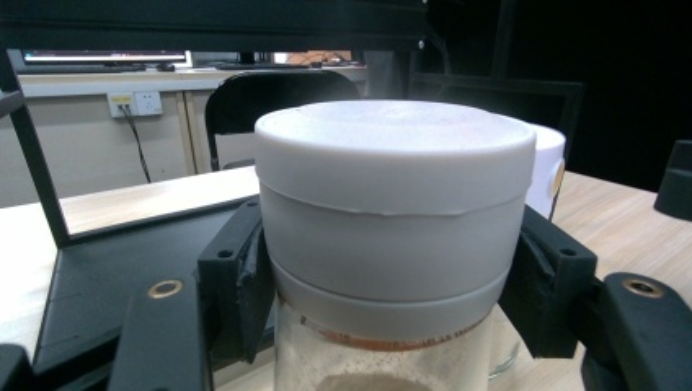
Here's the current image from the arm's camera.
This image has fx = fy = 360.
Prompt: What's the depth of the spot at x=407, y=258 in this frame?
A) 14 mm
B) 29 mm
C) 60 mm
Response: C

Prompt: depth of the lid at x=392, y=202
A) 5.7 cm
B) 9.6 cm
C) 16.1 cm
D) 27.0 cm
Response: A

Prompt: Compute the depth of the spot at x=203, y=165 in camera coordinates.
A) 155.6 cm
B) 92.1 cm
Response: A

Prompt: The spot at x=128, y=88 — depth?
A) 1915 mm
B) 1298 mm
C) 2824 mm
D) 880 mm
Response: B

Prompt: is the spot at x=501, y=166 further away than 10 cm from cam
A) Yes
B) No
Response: B

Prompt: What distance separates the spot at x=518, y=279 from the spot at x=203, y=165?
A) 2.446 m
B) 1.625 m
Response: B

